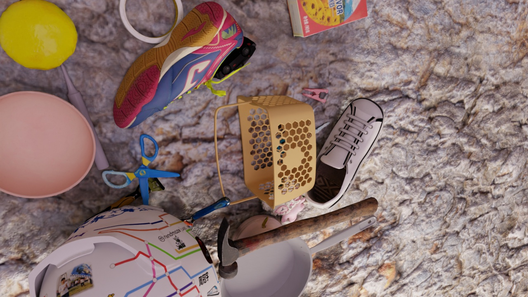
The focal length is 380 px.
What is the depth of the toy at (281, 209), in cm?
78.7
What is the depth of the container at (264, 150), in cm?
66.8
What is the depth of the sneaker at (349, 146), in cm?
74.6
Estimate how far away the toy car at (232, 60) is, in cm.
64.0
